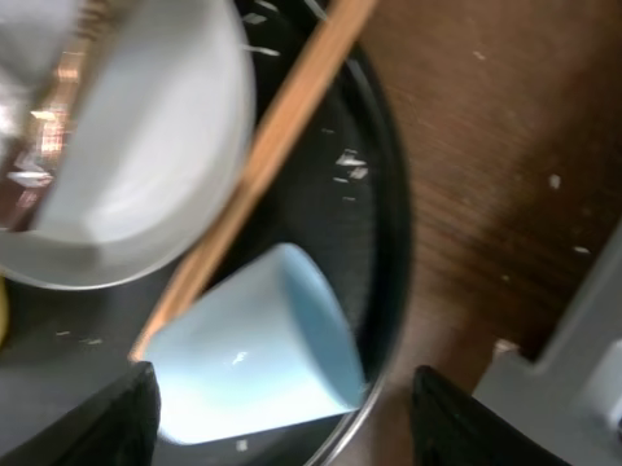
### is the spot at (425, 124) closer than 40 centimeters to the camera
yes

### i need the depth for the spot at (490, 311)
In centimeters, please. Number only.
23.2

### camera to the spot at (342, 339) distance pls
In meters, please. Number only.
0.185

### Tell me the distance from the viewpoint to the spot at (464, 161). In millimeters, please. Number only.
222

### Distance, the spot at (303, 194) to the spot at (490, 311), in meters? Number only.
0.118

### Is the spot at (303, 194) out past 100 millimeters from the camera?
yes

